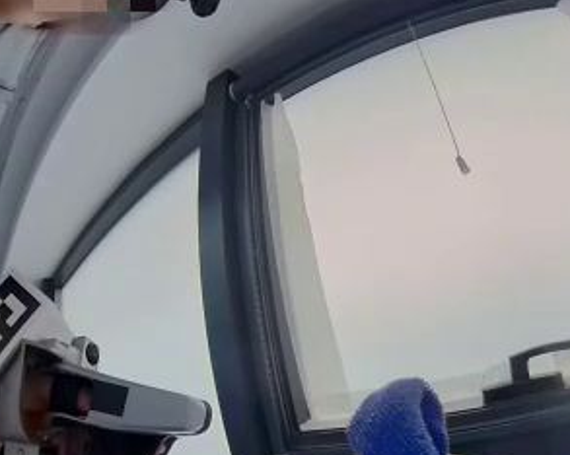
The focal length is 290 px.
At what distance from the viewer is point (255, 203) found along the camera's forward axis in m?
0.63

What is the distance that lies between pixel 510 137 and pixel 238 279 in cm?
53.8

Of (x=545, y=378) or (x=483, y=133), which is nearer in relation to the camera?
(x=545, y=378)

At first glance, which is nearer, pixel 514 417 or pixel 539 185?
pixel 514 417

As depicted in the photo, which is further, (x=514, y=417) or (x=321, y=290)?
(x=321, y=290)

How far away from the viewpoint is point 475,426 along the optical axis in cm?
25.5

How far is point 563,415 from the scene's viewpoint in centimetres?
18.3

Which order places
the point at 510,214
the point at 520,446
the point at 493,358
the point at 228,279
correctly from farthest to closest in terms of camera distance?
the point at 228,279
the point at 510,214
the point at 493,358
the point at 520,446

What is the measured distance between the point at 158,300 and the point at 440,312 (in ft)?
2.55

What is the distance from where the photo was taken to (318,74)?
0.69 m

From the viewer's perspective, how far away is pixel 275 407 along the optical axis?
448 mm

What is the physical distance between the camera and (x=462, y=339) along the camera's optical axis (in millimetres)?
358

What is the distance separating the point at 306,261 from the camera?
0.59m

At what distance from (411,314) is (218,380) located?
0.36 metres

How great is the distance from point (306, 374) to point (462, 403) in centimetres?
29.5

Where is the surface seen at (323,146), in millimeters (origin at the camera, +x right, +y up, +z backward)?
(75, 171, -647)

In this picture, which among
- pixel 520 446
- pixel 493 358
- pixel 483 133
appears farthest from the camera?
pixel 483 133

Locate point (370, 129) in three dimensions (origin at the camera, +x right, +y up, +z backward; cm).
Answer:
(15.7, 20.1, -58.5)

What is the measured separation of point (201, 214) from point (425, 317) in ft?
1.60

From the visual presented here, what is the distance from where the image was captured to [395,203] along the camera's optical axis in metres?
0.50

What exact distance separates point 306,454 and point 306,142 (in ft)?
2.02

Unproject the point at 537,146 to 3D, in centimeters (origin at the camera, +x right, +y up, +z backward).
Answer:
(38.1, 16.3, -36.7)

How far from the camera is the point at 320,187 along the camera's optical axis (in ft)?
2.03
